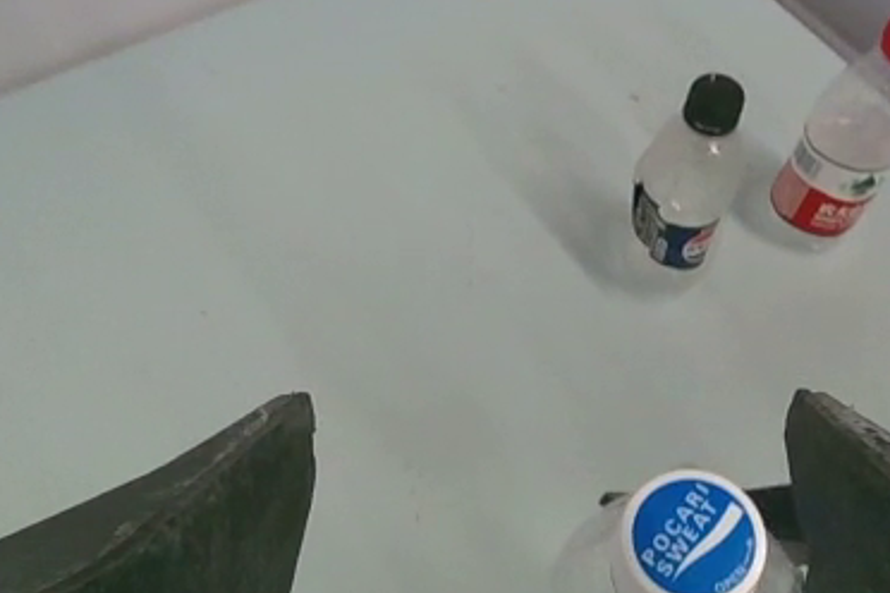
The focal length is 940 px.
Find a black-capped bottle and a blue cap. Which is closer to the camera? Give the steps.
Black-capped bottle: pixel (680, 190), depth ≈ 52.3 cm
Blue cap: pixel (690, 539), depth ≈ 18.5 cm
Comparison: 18.5 < 52.3
Closer to the camera: blue cap
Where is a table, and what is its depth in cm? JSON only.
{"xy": [266, 209], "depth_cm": 60.9}
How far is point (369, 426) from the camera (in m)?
0.537
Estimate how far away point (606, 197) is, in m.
0.644
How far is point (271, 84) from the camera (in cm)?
66.6
